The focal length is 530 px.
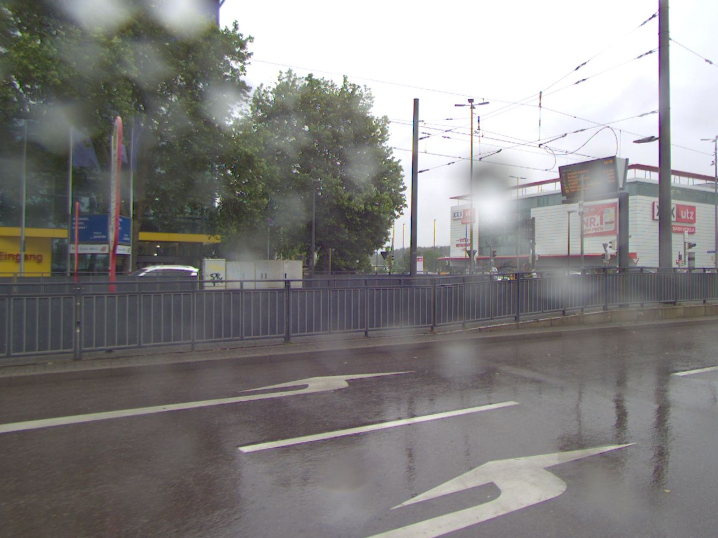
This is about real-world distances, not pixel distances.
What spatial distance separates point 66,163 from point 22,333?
3064cm

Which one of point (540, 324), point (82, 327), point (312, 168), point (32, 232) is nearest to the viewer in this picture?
point (82, 327)

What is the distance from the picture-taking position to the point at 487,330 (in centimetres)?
977

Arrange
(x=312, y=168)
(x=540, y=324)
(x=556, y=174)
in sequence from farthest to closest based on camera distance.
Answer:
1. (x=312, y=168)
2. (x=556, y=174)
3. (x=540, y=324)

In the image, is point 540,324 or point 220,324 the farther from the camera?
point 540,324

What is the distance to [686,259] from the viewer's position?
34.7 metres

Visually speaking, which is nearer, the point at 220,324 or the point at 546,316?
the point at 220,324

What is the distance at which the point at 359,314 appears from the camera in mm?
8964

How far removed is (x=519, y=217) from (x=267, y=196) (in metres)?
23.0

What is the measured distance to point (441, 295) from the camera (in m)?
9.85

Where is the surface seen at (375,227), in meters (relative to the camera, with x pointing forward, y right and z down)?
(42.05, 1.33, -3.20)

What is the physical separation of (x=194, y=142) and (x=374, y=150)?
15.1 m

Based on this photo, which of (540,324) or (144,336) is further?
(540,324)

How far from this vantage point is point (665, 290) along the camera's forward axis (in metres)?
13.4

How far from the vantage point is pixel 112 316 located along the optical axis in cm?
708

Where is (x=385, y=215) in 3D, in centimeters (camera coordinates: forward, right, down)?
(4410, 224, -427)

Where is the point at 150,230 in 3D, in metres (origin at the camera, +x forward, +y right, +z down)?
(52.64, -20.39, -3.64)

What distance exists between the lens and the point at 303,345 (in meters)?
7.96

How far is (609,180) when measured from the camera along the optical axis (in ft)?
42.4

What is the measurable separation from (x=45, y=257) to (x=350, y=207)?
30.9m

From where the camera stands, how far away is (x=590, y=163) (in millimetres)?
13212

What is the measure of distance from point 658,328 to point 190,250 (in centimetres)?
5146

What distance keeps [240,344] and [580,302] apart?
25.3 ft
